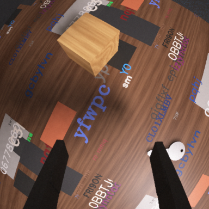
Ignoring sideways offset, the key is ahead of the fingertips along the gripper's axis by 2.6 cm.
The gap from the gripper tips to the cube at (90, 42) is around 9.2 cm.
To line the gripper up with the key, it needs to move 7.6 cm right.
